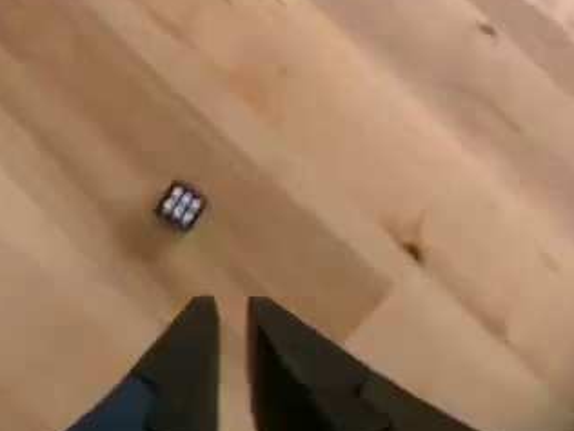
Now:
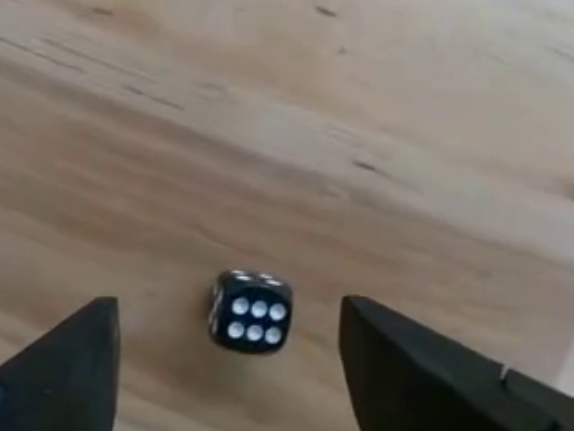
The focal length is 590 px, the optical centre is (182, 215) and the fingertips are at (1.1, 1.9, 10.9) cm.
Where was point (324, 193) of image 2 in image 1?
[248, 165]
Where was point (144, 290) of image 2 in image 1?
[127, 175]
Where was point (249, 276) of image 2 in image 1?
[188, 183]
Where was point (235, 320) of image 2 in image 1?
[170, 198]
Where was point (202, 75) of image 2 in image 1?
[207, 77]
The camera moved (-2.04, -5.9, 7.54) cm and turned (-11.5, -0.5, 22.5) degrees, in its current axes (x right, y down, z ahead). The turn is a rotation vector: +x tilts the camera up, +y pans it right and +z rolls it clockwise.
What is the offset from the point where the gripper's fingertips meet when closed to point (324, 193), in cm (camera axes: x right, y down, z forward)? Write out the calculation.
In image 1: (248, 165)
Lens distortion: small
With the camera's turn undone = (248, 165) rotated by (11.5, 0.5, -22.5) degrees = (207, 21)
Shift in y = 21 − 193 = -172 px
Pixels from centre = 21 − 215 = -194 px
Depth = (focal length × move down − pixels from centre × move ahead) ÷ shift = (590 × (-5.9) − (-194) × 7.54) ÷ (-172) = (-3481 − (-1462.76)) ÷ (-172) = -2018.24 ÷ (-172) = 11.7 cm
Right of the camera = (x − centre x) × depth ÷ focal length = (324 − 182) × 11.7 ÷ 590 = 2.8 cm
Down from the camera = (y − centre y) × depth ÷ focal length = (193 − 215) × 11.7 ÷ 590 = -0.4 cm
From the fingertips = (right, down, depth) − fingertips = (2.8, -0.4, 11.7) − (1.1, 1.9, 10.9) = (1.7, -2.3, 0.8) cm
Is that point where the fingertips would close? no
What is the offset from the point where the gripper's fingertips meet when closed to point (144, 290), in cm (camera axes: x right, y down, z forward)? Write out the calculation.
In image 1: (127, 175)
Lens distortion: small
With the camera's turn undone = (127, 175) rotated by (11.5, 0.5, -22.5) degrees = (96, 80)
Shift in y = 80 − 290 = -210 px
Pixels from centre = 80 − 215 = -135 px
Depth = (focal length × move down − pixels from centre × move ahead) ÷ shift = (590 × (-5.9) − (-135) × 7.54) ÷ (-210) = (-3481 − (-1017.9)) ÷ (-210) = -2463.1 ÷ (-210) = 11.7 cm
Right of the camera = (x − centre x) × depth ÷ focal length = (144 − 182) × 11.7 ÷ 590 = -0.8 cm
Down from the camera = (y − centre y) × depth ÷ focal length = (290 − 215) × 11.7 ÷ 590 = 1.5 cm
From the fingertips = (right, down, depth) − fingertips = (-0.8, 1.5, 11.7) − (1.1, 1.9, 10.9) = (-1.9, -0.4, 0.8) cm
Is that point where the fingertips would close? maybe
